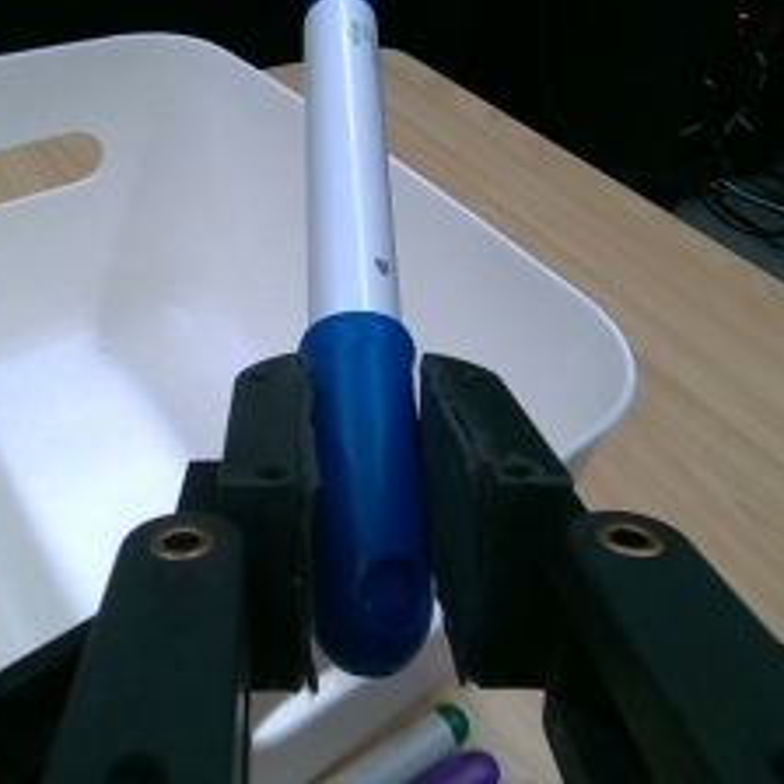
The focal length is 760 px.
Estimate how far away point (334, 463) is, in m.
0.101
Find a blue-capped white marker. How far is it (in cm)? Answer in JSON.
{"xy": [355, 316], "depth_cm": 12.7}
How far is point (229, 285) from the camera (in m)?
0.374
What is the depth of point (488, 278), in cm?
23.6
